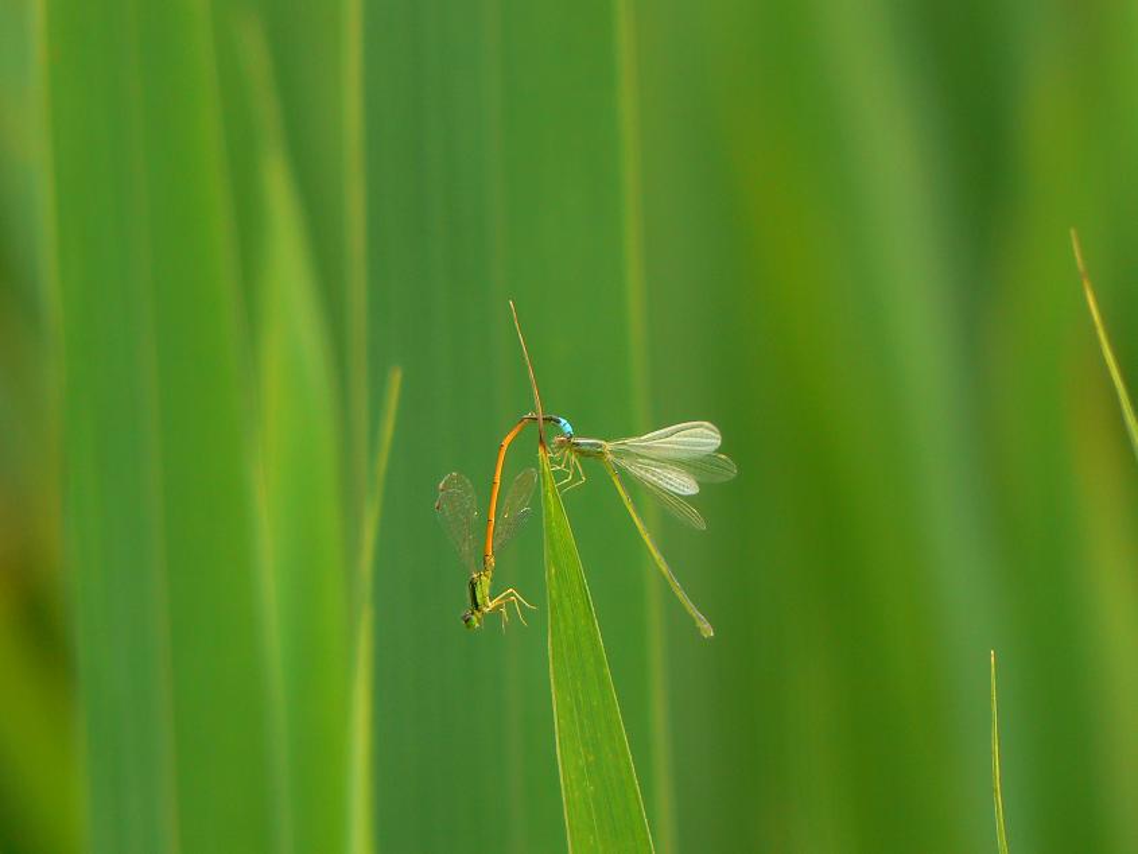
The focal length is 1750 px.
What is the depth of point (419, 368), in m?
0.16
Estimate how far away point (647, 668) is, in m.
0.16
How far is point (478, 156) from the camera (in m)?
0.16
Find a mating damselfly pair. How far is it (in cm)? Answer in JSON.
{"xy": [632, 457], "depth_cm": 17.9}
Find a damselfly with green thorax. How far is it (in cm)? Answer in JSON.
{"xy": [659, 473], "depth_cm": 18.8}
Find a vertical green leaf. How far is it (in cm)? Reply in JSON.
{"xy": [296, 496], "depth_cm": 18.8}
